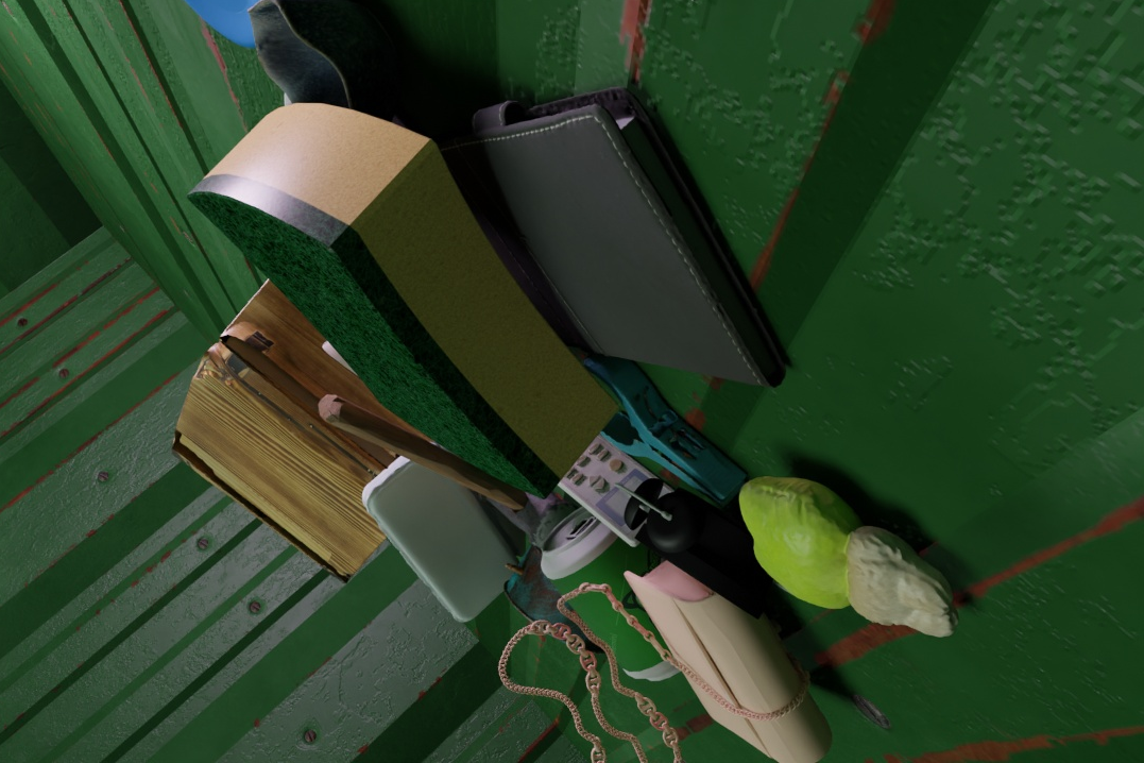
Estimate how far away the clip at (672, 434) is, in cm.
61.4
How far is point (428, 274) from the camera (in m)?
0.565
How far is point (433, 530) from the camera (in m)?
0.948
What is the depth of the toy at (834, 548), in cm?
50.4
